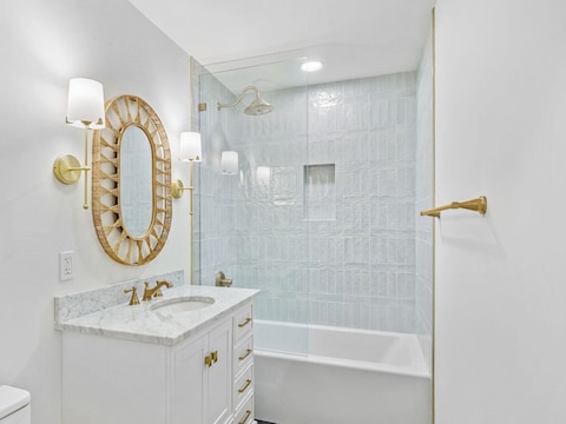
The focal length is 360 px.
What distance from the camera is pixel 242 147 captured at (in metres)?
2.63

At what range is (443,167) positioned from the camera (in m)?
1.85

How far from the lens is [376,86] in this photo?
126 inches

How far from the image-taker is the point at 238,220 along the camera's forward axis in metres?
2.69

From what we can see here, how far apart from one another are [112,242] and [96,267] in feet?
0.51

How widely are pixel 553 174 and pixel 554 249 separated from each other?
14 centimetres

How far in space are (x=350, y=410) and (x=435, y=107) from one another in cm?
190

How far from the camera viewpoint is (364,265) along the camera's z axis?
321 cm

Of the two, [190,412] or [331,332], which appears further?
[331,332]

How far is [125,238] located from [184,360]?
29.8 inches

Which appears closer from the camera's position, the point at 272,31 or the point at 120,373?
the point at 120,373

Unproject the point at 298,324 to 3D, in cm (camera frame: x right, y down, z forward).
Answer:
(11, 81, 258)

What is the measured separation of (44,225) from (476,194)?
5.25ft

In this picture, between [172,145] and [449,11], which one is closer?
[449,11]

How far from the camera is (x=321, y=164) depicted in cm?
331

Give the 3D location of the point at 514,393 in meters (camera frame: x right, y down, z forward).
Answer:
(0.53, 0.42, 0.87)

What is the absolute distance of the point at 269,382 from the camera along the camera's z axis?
2.44 m

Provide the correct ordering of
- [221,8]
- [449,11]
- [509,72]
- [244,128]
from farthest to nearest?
[244,128], [221,8], [449,11], [509,72]

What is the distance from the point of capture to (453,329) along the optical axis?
157 cm

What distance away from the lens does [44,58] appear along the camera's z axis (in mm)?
1369

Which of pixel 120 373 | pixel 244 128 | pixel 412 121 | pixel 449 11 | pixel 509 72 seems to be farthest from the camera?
pixel 412 121

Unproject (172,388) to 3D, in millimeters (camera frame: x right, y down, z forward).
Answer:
(-420, 668, 1315)

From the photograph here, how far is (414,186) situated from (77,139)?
258 cm
